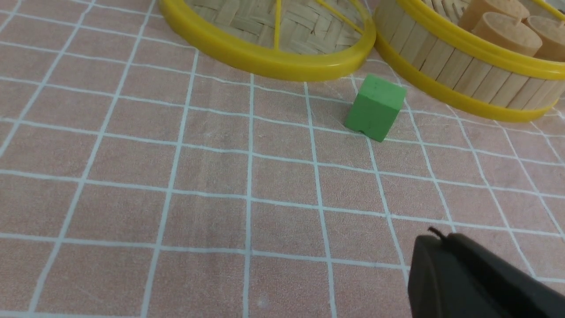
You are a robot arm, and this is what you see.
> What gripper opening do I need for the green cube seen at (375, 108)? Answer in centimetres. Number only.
3.4
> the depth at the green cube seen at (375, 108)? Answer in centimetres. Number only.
30.6
